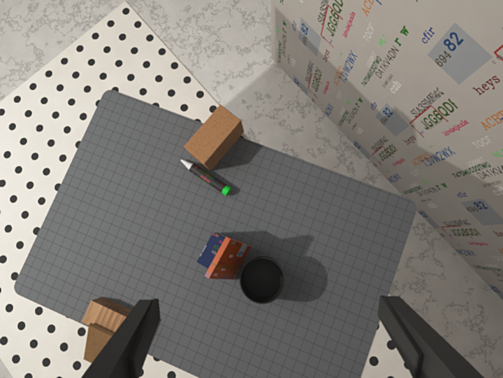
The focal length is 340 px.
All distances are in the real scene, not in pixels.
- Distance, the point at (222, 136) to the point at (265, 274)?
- around 22.1 centimetres
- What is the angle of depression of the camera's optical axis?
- around 81°
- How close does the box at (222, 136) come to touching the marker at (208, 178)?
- around 0.5 centimetres
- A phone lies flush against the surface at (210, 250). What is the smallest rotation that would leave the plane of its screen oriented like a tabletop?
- around 0°
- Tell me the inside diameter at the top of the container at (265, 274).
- around 6.2 centimetres
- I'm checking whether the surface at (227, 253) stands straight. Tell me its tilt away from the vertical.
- around 16°
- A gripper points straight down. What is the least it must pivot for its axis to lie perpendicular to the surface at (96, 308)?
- around 1°
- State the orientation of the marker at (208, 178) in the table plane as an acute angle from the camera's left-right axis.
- around 34°
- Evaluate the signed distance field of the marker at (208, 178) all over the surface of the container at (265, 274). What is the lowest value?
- around 10.8 centimetres
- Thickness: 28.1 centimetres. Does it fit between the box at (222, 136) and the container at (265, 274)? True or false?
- false
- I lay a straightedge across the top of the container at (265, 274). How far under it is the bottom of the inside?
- around 4.6 centimetres
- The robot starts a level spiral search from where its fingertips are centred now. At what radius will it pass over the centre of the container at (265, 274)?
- around 3.2 centimetres
